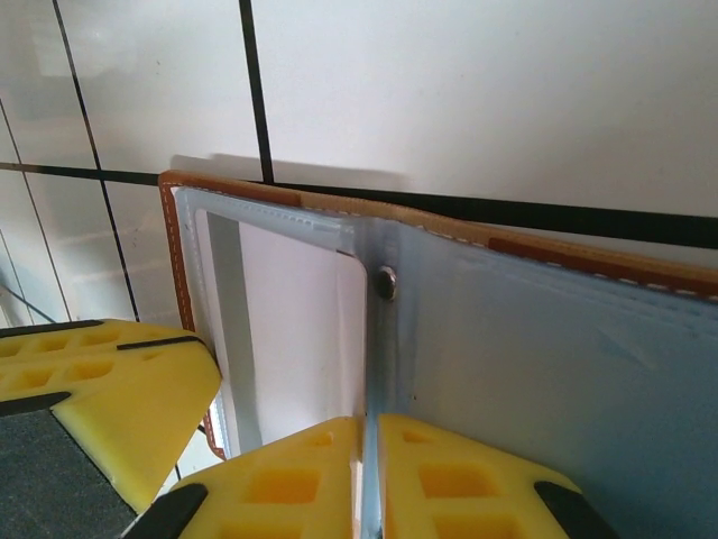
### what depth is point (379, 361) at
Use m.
Estimated at 0.089 meters.

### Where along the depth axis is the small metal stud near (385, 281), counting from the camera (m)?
Depth: 0.083 meters.

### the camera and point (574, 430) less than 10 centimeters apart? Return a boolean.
True

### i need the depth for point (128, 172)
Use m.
It's 0.149 meters away.

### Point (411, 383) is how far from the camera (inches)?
Roughly 3.4 inches from the viewpoint.

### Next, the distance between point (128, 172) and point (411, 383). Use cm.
Approximately 12.1 centimeters.

